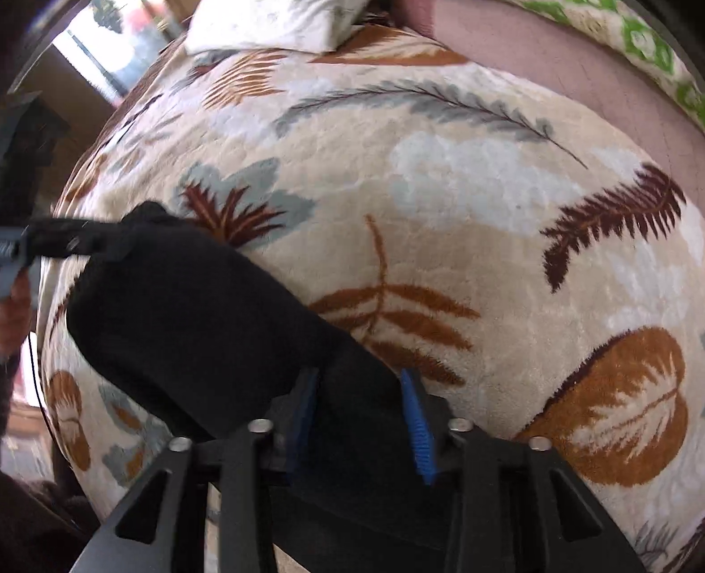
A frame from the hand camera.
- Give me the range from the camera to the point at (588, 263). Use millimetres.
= 120
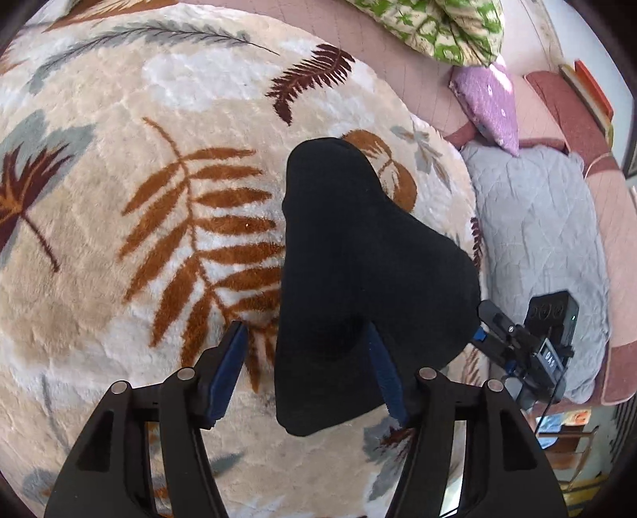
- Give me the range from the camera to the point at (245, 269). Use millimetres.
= 139
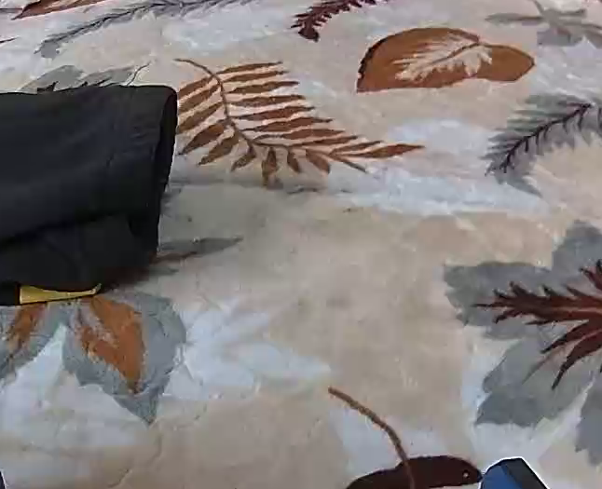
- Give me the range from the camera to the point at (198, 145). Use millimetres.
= 347
